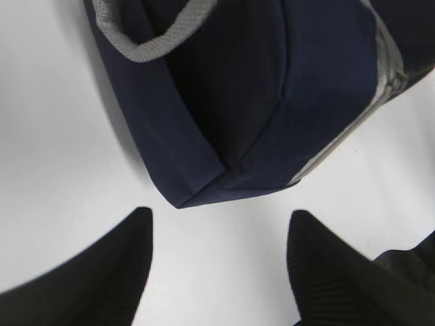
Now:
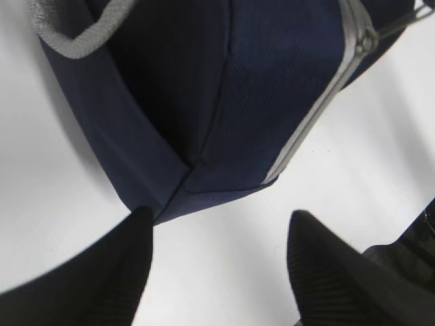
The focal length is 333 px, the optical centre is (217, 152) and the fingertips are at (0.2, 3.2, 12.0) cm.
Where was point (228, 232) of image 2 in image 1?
[248, 223]
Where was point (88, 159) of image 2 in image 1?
[128, 148]
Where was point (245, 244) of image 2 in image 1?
[263, 236]
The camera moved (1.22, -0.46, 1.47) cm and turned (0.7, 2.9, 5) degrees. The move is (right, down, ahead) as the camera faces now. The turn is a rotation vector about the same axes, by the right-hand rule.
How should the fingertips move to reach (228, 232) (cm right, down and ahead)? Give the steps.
Same point in image 1: (248, 223)
Lens distortion: small
Corrected for the turn = (248, 223) rotated by (-0.7, -2.9, -5) degrees = (237, 225)
Shift in x = 237 - 228 = 9 px, too small to triangulate
Depth ~ 36.6 cm
Right of the camera = (x - centre x) * depth / focal length = (228 - 217) * 36.6 / 333 = 1.2 cm
Down from the camera = (y - centre y) * depth / focal length = (232 - 152) * 36.6 / 333 = 8.8 cm
Offset = (right, down, depth) - fingertips = (1.2, 8.8, 36.6) - (0.2, 3.2, 12.0) = (1.0, 5.6, 24.6) cm
If I closed now, would that point be between the fingertips? no
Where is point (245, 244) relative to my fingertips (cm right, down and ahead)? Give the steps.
Same point in image 1: (263, 236)
Lens distortion: small
Corrected for the turn = (263, 236) rotated by (-0.7, -2.9, -5) degrees = (253, 236)
Shift in x = 253 - 245 = 8 px, too small to triangulate
Depth ~ 37.2 cm
Right of the camera = (x - centre x) * depth / focal length = (245 - 217) * 37.2 / 333 = 3.1 cm
Down from the camera = (y - centre y) * depth / focal length = (244 - 152) * 37.2 / 333 = 10.3 cm
Offset = (right, down, depth) - fingertips = (3.1, 10.3, 37.2) - (0.2, 3.2, 12.0) = (2.9, 7.1, 25.2) cm
If I closed now, would that point be between the fingertips? no
